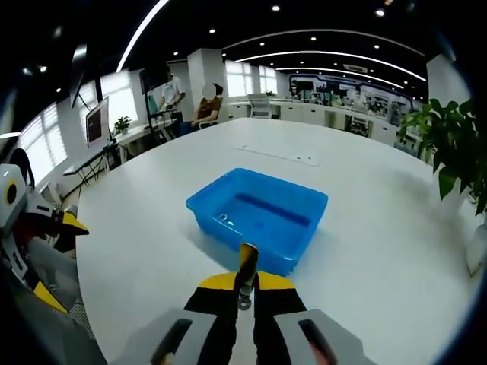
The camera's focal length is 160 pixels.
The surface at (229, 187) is 0.030 m above the table.
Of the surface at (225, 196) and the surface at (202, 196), the surface at (202, 196) is higher.
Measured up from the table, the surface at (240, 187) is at 0.022 m.
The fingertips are 0.059 m off the table.
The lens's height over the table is 0.181 m.
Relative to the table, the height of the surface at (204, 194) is 0.045 m.
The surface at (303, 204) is 0.030 m above the table.
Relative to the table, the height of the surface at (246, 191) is 0.017 m.
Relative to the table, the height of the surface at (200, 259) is 0.000 m.
